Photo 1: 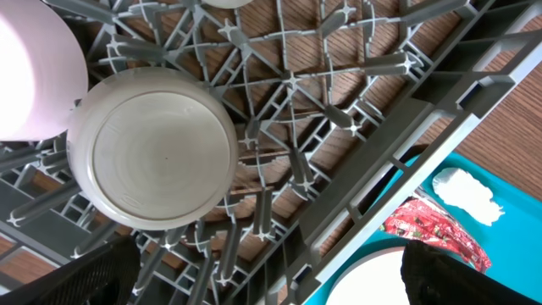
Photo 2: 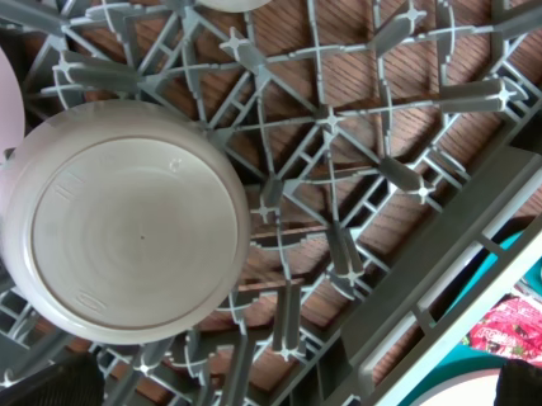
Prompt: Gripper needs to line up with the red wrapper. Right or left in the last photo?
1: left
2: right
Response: 2

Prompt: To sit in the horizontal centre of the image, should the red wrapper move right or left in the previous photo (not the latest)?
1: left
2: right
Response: 1

